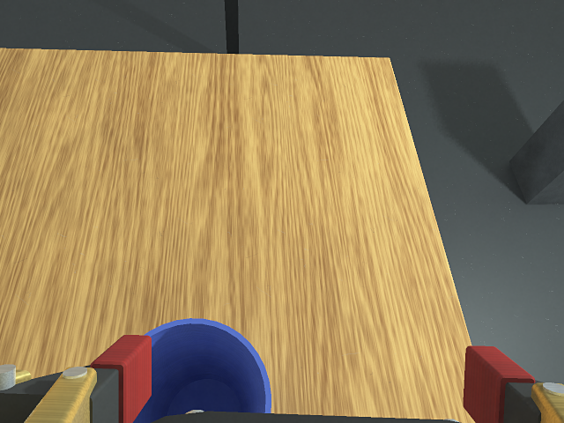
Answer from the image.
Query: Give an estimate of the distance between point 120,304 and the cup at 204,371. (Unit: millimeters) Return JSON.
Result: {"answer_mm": 96}
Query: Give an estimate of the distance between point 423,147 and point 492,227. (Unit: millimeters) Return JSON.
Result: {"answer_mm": 375}
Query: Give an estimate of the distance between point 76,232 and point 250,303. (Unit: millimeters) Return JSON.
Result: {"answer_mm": 171}
